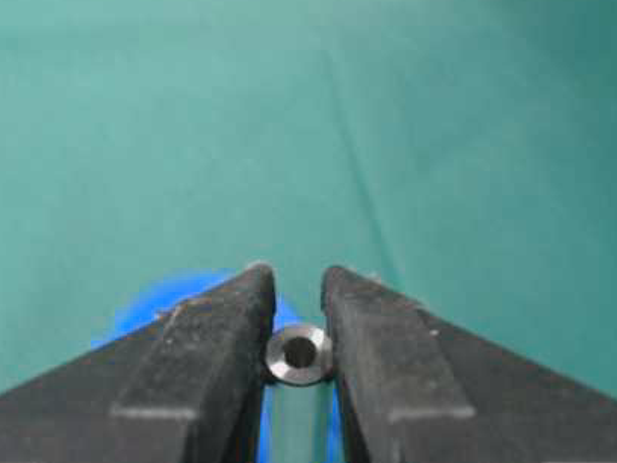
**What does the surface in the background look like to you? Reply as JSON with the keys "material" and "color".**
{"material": "cloth", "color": "green"}

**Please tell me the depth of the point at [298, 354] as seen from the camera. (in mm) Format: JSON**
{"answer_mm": 150}

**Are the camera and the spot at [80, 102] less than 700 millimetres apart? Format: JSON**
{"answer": true}

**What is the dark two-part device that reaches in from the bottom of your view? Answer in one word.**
Gripper

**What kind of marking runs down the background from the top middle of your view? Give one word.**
Crease

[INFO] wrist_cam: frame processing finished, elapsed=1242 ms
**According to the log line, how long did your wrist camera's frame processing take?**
It took 1242 ms

